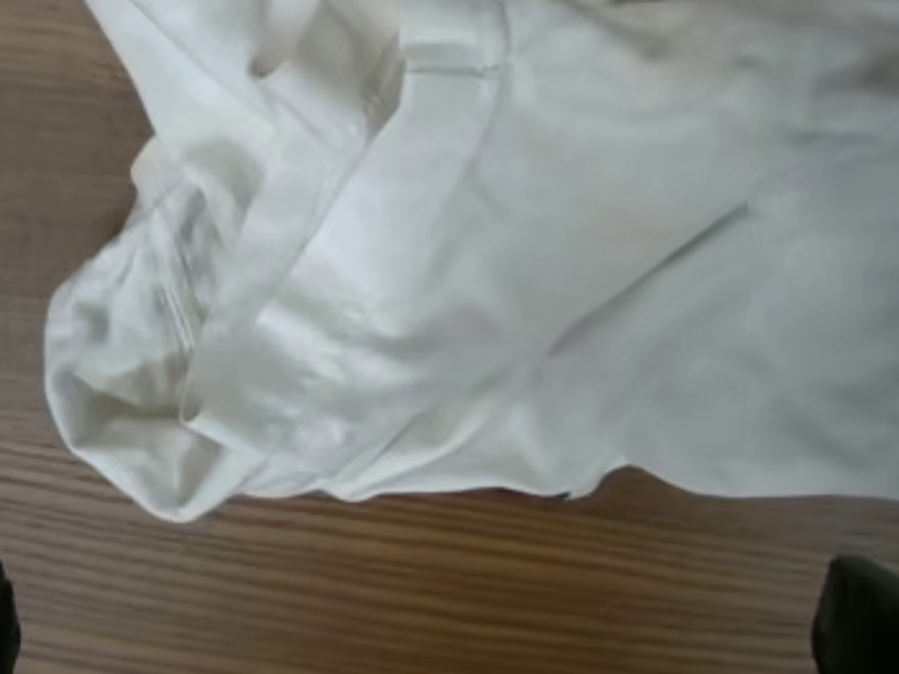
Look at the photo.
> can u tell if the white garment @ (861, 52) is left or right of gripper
Right
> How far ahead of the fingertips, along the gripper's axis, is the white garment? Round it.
Around 16 centimeters
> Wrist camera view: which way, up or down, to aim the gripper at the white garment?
Up
